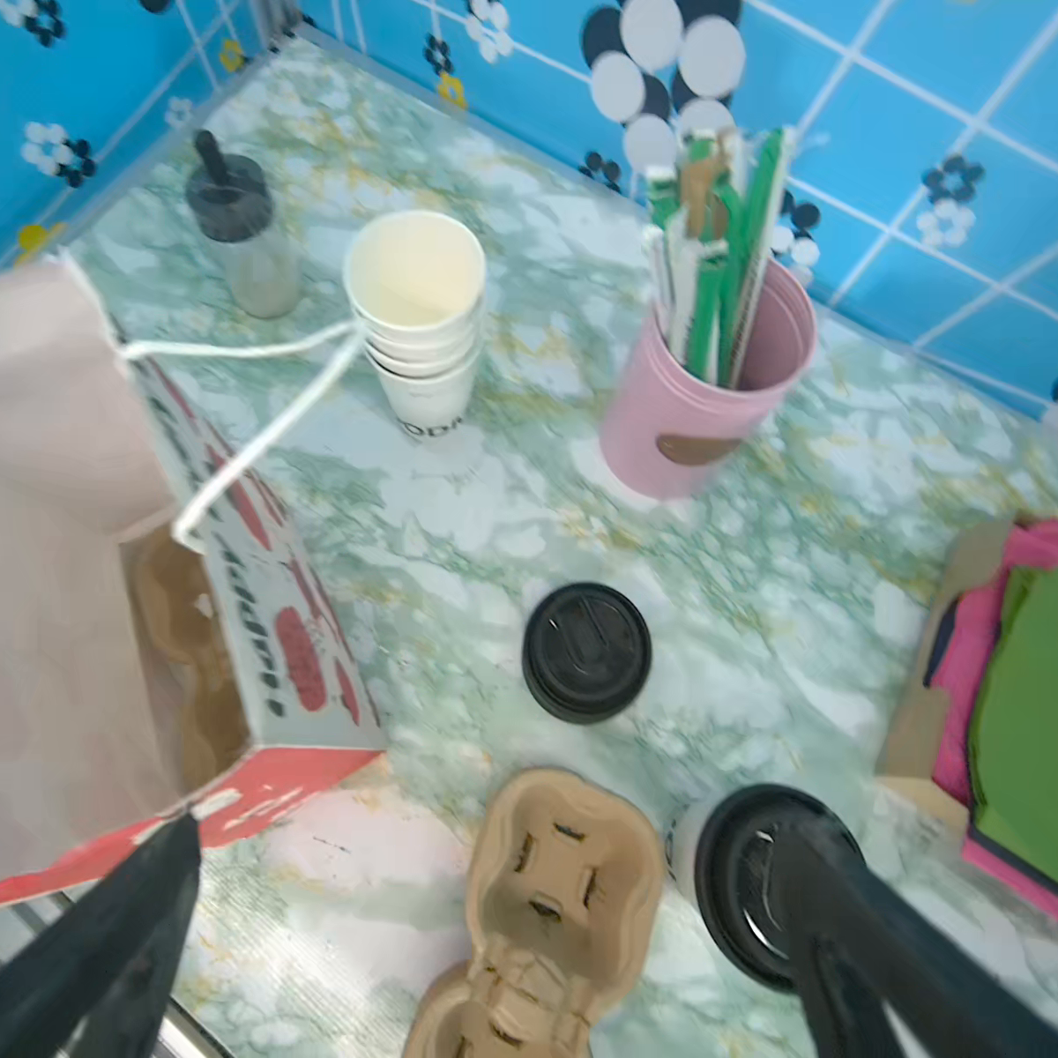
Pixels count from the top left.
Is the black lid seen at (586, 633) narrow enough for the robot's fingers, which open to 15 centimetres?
Yes

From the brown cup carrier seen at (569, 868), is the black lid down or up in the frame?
Up

